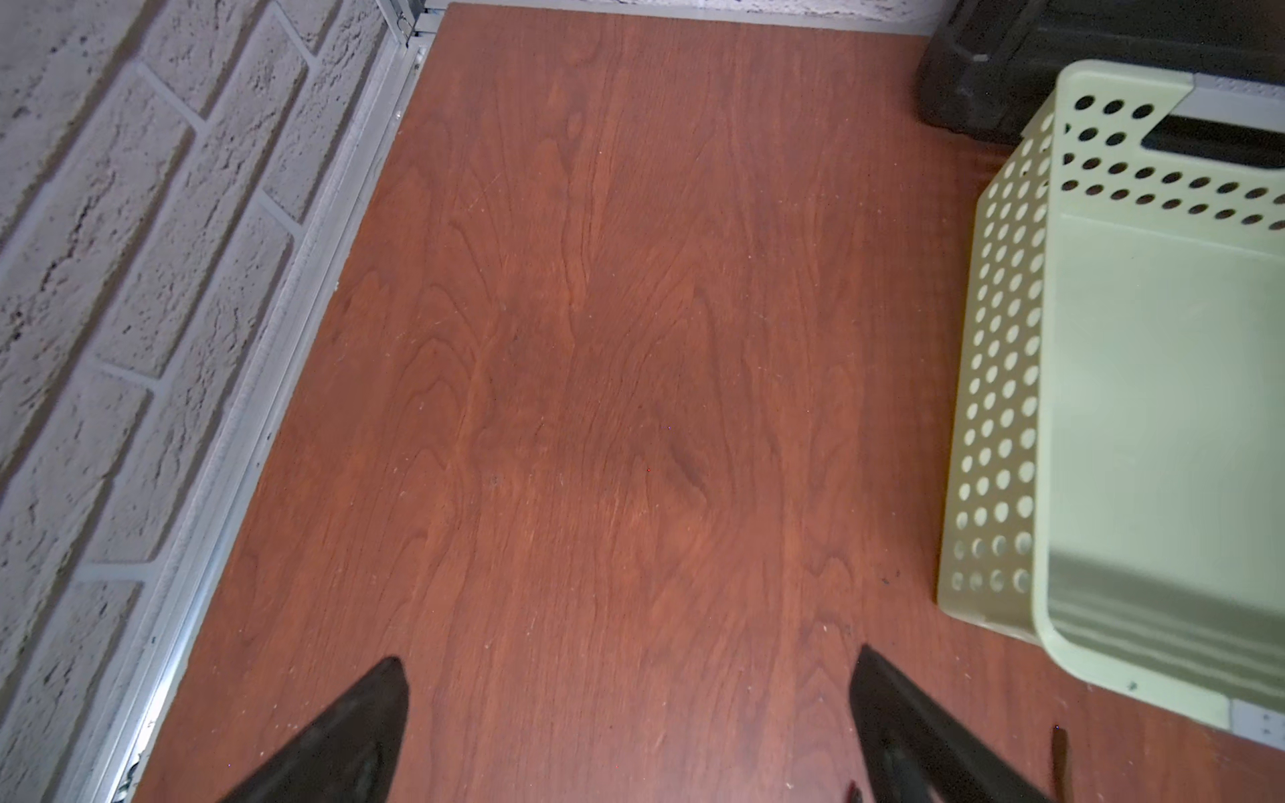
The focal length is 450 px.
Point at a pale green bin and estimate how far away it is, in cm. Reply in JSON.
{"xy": [1113, 533], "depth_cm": 25.4}
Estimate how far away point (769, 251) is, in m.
0.326
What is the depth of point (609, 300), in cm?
32.2
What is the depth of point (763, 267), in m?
0.323
